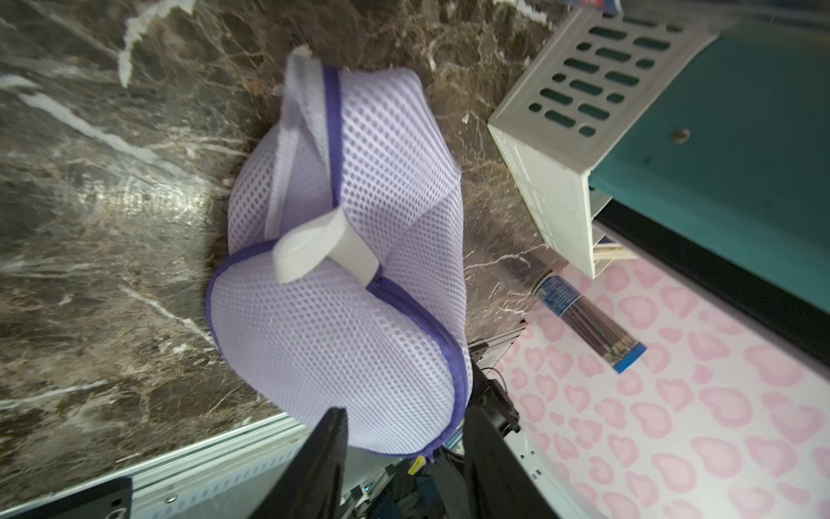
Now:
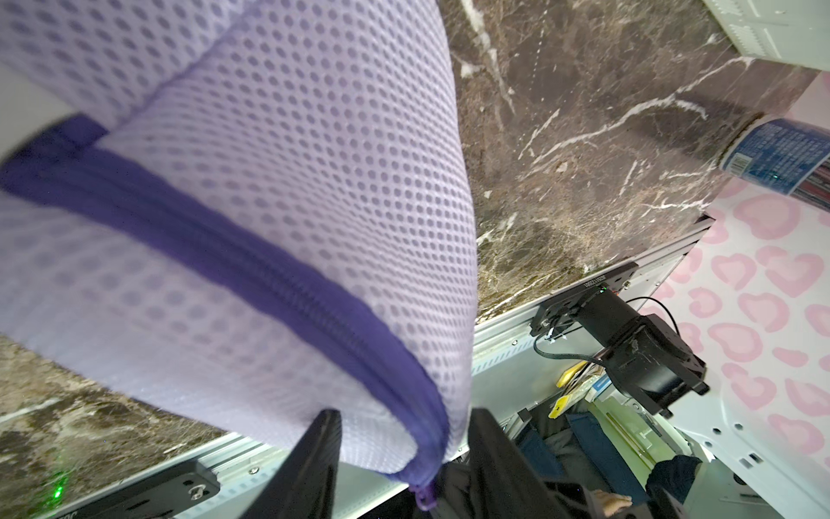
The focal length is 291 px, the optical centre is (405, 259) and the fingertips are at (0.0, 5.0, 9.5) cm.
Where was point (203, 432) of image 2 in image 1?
[164, 442]
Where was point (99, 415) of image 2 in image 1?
[114, 405]
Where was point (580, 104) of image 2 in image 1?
[483, 249]
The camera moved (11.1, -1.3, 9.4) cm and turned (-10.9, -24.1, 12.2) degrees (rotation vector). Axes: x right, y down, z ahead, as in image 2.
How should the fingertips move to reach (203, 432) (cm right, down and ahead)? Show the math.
Match in image 1: (164, 442)
Lens distortion: small
Corrected for the turn = (164, 442) rotated by (10.9, 24.1, -12.2) degrees = (361, 371)
Parallax in x = 361 - 203 = 158 px
Pixels from centre = 361 - 405 = -44 px
Depth = (focal length * move right - pixels from centre * move ahead) / parallax = (291 * 11.1 - (-44) * 9.4) / 158 = (3230.1 - (-413.6)) / 158 = 3643.7 / 158 = 23.1 cm
Right of the camera: about -16.1 cm
Down from the camera: about 13.0 cm
Offset = (right, down, depth) - fingertips = (-16.1, 13.0, 23.1) - (0.0, 5.0, 9.5) = (-16.1, 8.0, 13.6) cm
Would the fingertips close on that exact spot? no
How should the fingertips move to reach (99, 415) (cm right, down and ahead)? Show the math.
Match in image 1: (114, 405)
Lens distortion: small
Corrected for the turn = (114, 405) rotated by (10.9, 24.1, -12.2) degrees = (324, 347)
Parallax in x = 324 - 99 = 225 px
Pixels from centre = 324 - 405 = -81 px
Depth = (focal length * move right - pixels from centre * move ahead) / parallax = (291 * 11.1 - (-81) * 9.4) / 225 = (3230.1 - (-761.4)) / 225 = 3991.5 / 225 = 17.7 cm
Right of the camera: about -18.7 cm
Down from the camera: about 9.0 cm
Offset = (right, down, depth) - fingertips = (-18.7, 9.0, 17.7) - (0.0, 5.0, 9.5) = (-18.7, 4.0, 8.2) cm
Would the fingertips close on that exact spot? no
